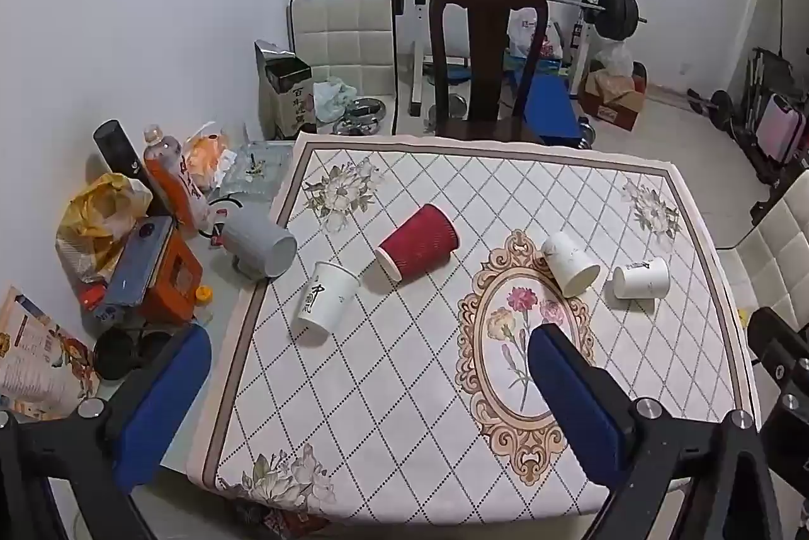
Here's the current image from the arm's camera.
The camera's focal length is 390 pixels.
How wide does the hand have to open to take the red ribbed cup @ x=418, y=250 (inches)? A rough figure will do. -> 3 in
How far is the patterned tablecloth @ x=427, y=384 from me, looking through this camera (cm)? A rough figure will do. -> 49 cm
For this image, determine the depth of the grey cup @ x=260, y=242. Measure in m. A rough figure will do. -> 0.57 m
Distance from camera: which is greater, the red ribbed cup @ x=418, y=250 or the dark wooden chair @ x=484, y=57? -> The dark wooden chair
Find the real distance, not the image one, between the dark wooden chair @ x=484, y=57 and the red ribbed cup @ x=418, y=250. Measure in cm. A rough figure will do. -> 97 cm
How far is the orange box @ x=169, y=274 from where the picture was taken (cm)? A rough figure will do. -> 53 cm
